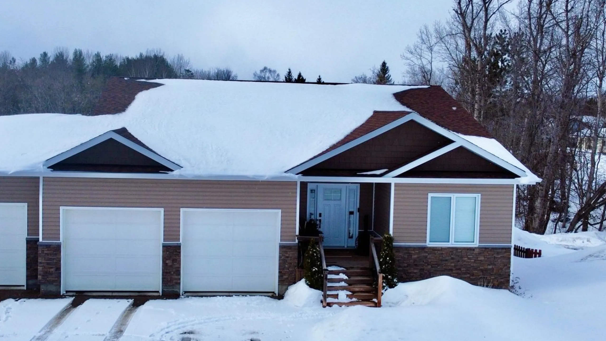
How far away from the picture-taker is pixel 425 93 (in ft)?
57.7

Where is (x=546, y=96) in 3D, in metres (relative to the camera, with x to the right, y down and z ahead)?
(13.41, -4.13, 27.13)

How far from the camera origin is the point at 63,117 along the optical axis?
45.9 feet

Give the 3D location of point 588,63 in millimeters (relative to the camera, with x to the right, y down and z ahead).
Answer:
(15970, -6039, 27693)

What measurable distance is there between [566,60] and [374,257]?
71.3 feet

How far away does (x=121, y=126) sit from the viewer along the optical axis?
1287 cm

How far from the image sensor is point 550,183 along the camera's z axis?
26.2 metres

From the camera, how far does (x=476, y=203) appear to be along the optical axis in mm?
12230

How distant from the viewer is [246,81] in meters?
17.7

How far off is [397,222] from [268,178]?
11.3ft

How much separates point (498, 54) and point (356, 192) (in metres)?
24.6

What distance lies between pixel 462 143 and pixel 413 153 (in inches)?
47.2

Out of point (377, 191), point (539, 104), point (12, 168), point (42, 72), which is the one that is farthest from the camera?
point (42, 72)

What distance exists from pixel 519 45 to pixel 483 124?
202 inches

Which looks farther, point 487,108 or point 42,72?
point 42,72

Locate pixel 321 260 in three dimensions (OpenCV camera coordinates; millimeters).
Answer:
(409, 2123, 11362)

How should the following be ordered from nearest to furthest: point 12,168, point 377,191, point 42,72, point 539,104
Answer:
point 12,168, point 377,191, point 539,104, point 42,72

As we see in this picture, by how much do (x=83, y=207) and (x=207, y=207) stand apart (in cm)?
293

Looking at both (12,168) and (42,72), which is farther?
(42,72)

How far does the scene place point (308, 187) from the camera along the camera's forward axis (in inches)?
524

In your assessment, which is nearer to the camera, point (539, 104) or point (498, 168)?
point (498, 168)

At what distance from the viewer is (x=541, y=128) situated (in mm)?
27360

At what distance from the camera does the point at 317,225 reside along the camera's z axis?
43.9 ft
